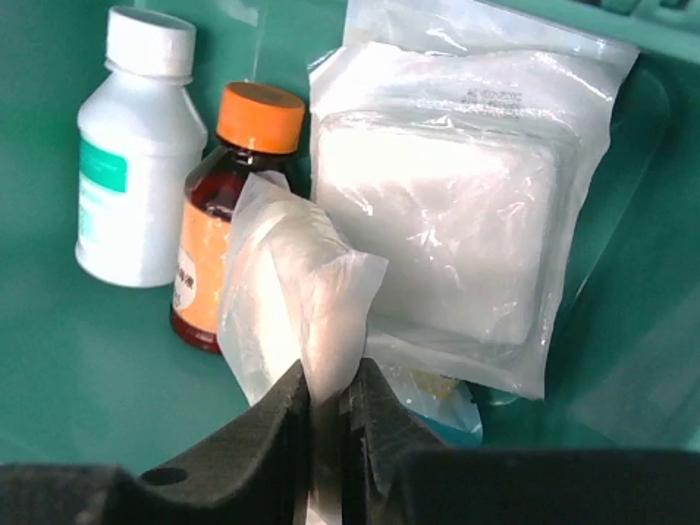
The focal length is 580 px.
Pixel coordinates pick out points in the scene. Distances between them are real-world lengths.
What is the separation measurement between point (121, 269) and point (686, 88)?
202 millimetres

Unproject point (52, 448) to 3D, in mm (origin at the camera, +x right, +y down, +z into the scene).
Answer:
(-91, 57, 174)

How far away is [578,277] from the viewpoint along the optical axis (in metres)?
0.212

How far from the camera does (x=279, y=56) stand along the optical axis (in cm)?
22.2

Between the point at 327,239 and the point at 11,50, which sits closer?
the point at 327,239

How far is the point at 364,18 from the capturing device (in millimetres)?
194

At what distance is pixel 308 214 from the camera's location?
0.168 meters

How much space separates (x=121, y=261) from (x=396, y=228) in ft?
0.378

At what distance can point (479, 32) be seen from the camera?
0.174 m

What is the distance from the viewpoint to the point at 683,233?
142 mm

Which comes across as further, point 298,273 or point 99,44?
point 99,44

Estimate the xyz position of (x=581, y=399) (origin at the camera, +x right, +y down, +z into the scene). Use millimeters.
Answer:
(71, 42, 172)

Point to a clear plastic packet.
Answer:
[294, 291]

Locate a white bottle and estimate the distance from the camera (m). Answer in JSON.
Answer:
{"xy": [132, 151], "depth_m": 0.206}

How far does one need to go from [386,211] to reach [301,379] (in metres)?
0.065

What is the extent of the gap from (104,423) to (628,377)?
15.8cm

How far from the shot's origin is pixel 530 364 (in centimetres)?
17.4

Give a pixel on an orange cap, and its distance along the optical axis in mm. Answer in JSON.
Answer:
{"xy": [260, 119], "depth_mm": 194}

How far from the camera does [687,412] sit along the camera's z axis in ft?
0.326

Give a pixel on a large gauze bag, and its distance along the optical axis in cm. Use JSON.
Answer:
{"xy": [455, 226], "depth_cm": 16.6}
